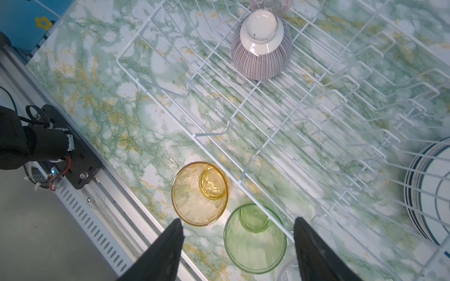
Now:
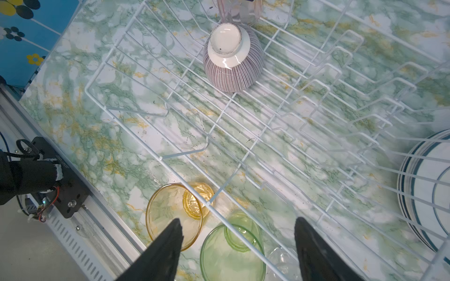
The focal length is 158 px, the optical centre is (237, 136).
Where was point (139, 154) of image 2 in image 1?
[155, 133]
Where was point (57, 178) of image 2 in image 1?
[69, 149]
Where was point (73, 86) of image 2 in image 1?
[87, 56]
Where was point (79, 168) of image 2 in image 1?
[92, 141]
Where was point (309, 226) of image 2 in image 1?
on the gripper
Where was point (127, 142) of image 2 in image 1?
[143, 120]
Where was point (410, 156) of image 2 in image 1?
[420, 155]
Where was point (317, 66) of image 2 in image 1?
[342, 64]
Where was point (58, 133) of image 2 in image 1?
[70, 103]
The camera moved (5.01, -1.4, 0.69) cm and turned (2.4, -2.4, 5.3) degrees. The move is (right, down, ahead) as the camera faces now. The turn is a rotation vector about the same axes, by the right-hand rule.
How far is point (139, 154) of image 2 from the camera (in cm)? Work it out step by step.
In image 1: (155, 133)
Lens distortion: small
With the camera's turn undone = (155, 133) rotated by (-2.4, 2.4, -5.3) degrees = (164, 147)
Shift in x = 164 − 139 = 25 px
Pixels from centre = 164 − 237 = -73 px
Depth = (focal length × move right − pixels from centre × move ahead) / shift = (158 × 5.01 − (-73) × 0.69) / 25 = (791.58 − (-50.37)) / 25 = 841.95 / 25 = 33.7 cm
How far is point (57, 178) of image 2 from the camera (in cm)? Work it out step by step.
In image 1: (69, 149)
Lens distortion: small
With the camera's turn undone = (69, 149) rotated by (-2.4, 2.4, -5.3) degrees = (84, 170)
Shift in x = 84 − 57 = 27 px
Pixels from centre = 84 − 237 = -153 px
Depth = (focal length × move right − pixels from centre × move ahead) / shift = (158 × 5.01 − (-153) × 0.69) / 27 = (791.58 − (-105.57)) / 27 = 897.15 / 27 = 33.2 cm
